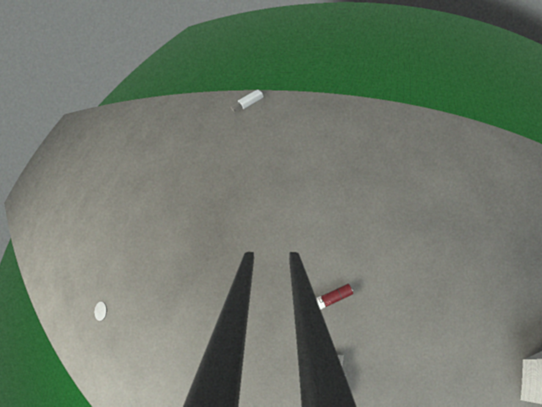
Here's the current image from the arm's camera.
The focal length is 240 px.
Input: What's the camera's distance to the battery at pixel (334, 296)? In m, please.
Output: 0.182
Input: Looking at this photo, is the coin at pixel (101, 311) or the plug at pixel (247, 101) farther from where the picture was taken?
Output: plug
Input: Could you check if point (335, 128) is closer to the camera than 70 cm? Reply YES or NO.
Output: YES
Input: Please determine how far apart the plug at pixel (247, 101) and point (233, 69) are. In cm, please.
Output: 238.9
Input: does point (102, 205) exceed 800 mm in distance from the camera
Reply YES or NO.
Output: NO
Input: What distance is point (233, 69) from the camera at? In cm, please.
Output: 233.3
